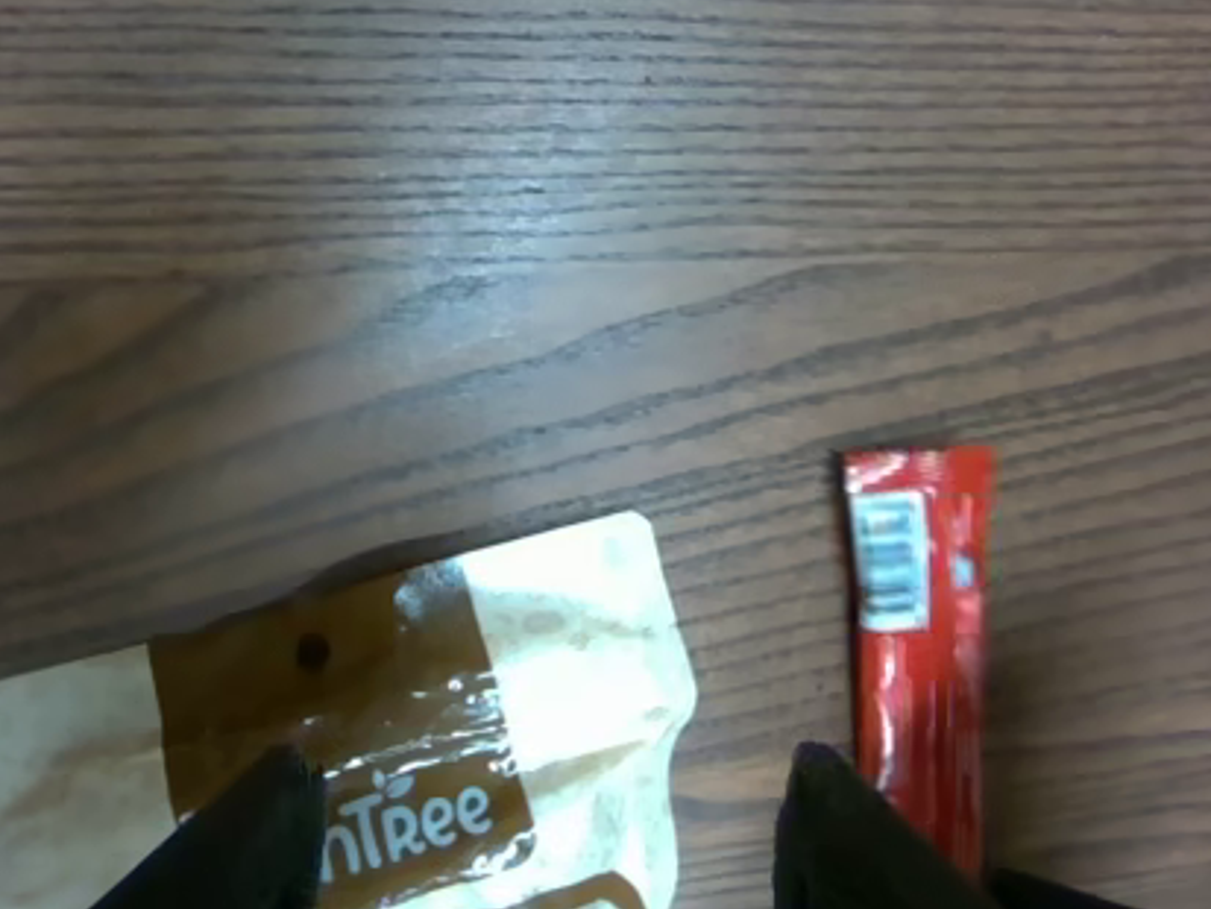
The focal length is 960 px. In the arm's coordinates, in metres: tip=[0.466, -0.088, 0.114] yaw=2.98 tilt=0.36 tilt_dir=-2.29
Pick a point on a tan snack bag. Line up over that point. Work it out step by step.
Tan snack bag: pixel (479, 681)
Going straight down, the gripper lands at: (428, 531)
Offset right in the image ≈ 0.010 m
Offset up in the image ≈ -0.030 m
Image right, in the arm's axes = (cos(yaw), sin(yaw)) = (cos(2.98), sin(2.98)) = (-0.987, 0.161)
Image up, in the arm's axes = (-sin(yaw), cos(yaw)) = (-0.161, -0.987)
Move = offset right × image right + offset up × image up = 0.010 × (-0.987, 0.161) + (-0.030) × (-0.161, -0.987) = (-0.005, 0.031) m
Target = tip + move = (0.466, -0.088) + (-0.005, 0.031) = (0.461, -0.057) m
Distance to move = √((-0.005)² + 0.031²) = 0.031 m
Lined up to begin with (within 0.02 m)? 0.031 ≥ 0.02, so no
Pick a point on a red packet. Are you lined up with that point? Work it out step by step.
Red packet: pixel (916, 488)
Going straight down, the gripper lands at: (428, 531)
Offset right in the image ≈ 0.114 m
Offset up in the image ≈ 0.008 m
Image right, in the arm's axes = (cos(yaw), sin(yaw)) = (cos(2.98), sin(2.98)) = (-0.987, 0.161)
Image up, in the arm's axes = (-sin(yaw), cos(yaw)) = (-0.161, -0.987)
Move = offset right × image right + offset up × image up = 0.114 × (-0.987, 0.161) + 0.008 × (-0.161, -0.987) = (-0.114, 0.010) m
Target = tip + move = (0.466, -0.088) + (-0.114, 0.010) = (0.352, -0.078) m
Distance to move = √((-0.114)² + 0.010²) = 0.114 m
Lined up (within 0.02 m)? 0.114 ≥ 0.02, so no
